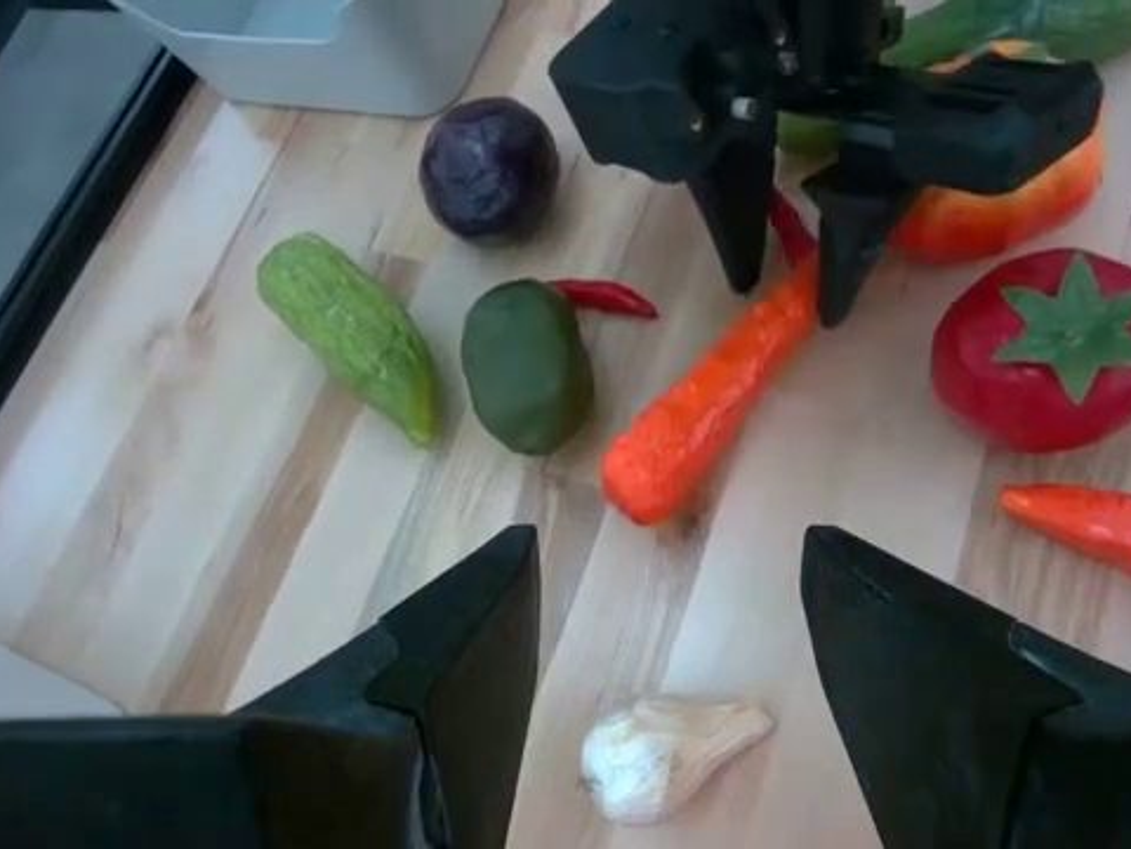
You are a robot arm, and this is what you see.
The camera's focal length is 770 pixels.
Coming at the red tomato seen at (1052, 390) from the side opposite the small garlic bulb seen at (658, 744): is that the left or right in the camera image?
right

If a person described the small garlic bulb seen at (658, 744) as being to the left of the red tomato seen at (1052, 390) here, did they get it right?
yes

